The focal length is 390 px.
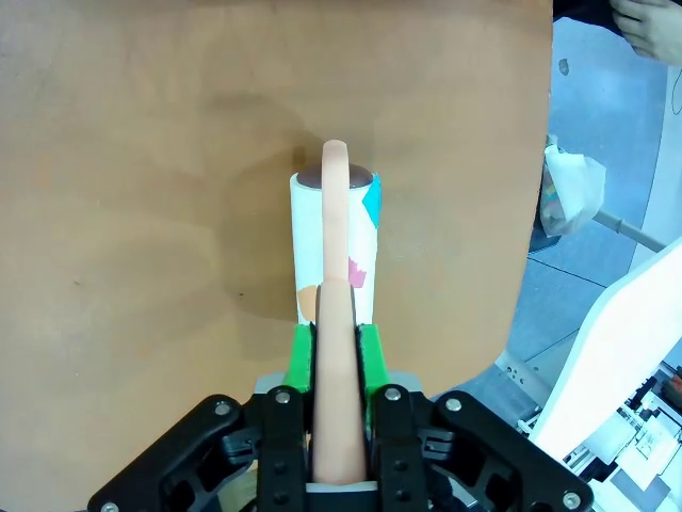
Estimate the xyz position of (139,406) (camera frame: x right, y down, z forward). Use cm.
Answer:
(-14.7, 10.4, 24.0)

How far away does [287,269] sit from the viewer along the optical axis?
24.5 centimetres

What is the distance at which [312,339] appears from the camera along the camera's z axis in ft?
0.487

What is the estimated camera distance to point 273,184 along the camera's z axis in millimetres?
216

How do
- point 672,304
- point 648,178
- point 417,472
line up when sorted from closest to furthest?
point 417,472
point 672,304
point 648,178

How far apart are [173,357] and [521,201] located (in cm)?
30.7

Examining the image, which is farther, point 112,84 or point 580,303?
point 580,303

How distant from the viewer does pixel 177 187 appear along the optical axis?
0.631ft

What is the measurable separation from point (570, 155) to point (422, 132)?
81.4 centimetres

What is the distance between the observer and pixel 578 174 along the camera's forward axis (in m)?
0.830

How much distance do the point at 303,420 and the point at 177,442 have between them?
36 mm

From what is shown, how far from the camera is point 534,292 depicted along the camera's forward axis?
1.738 metres

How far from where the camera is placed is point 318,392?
123 mm

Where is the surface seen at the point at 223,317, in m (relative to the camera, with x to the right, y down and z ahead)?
(-0.076, 0.035, 0.240)

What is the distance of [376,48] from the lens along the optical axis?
20.3 centimetres

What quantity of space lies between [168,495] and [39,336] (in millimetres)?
181

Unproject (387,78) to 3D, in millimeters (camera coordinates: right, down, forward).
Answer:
(28, -112, 215)

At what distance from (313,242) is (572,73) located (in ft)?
5.621

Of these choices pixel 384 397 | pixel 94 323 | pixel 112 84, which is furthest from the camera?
pixel 94 323

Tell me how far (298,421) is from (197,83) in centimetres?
16.5

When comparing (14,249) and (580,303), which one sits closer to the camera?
(14,249)

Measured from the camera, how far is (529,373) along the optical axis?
25.42 inches

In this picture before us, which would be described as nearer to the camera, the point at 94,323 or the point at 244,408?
the point at 244,408
